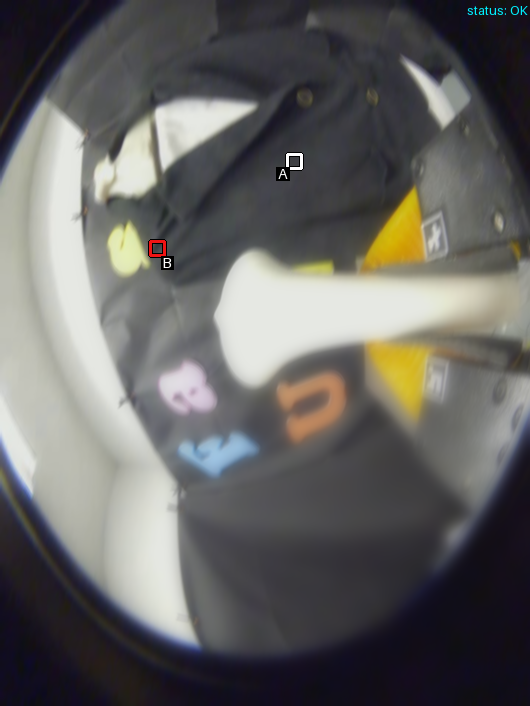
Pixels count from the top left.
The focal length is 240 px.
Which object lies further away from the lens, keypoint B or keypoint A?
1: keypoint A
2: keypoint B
2

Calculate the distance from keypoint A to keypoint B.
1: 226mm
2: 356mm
1

